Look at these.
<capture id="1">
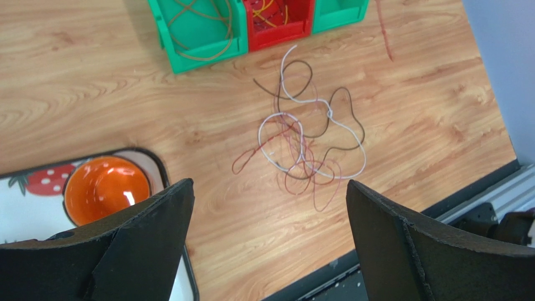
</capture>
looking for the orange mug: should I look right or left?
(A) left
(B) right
(A)
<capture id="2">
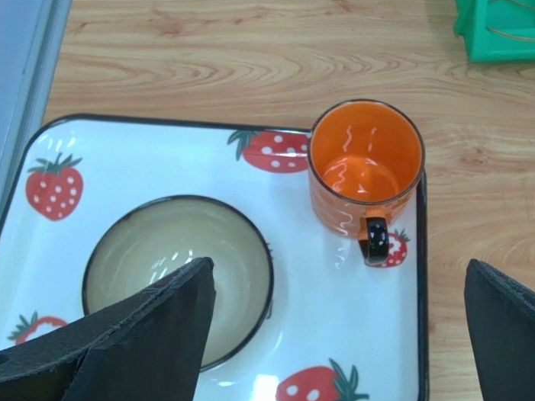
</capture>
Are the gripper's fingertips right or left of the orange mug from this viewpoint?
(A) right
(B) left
(B)
